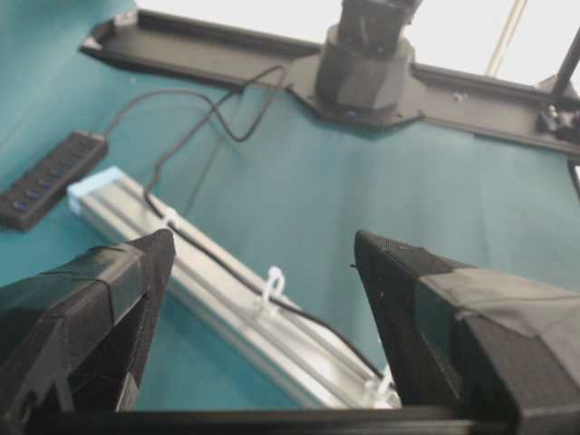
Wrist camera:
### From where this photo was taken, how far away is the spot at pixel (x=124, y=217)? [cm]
Approximately 57.6 centimetres.

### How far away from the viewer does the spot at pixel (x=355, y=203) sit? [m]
0.681 metres or so.

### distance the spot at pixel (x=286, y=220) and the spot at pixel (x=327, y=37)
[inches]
The distance is about 12.0 inches.

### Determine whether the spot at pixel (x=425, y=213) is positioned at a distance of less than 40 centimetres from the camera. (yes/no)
no

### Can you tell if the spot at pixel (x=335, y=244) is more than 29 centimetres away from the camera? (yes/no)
yes

